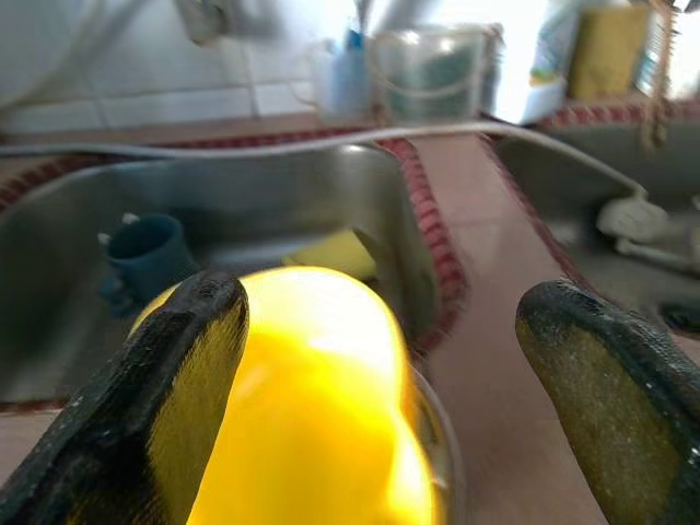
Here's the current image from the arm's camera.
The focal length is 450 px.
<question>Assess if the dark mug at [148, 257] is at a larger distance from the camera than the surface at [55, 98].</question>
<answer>Nope.</answer>
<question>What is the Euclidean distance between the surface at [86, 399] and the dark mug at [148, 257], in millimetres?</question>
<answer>Somewhere around 426 mm.</answer>
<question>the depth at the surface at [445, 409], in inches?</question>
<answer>The surface at [445, 409] sits about 8.3 in away.</answer>
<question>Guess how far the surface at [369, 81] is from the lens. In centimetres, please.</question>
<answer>I'd say 47.4 cm.</answer>
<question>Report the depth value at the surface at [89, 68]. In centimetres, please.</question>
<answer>51.2 cm from the camera.</answer>
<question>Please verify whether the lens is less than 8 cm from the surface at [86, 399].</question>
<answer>Yep.</answer>
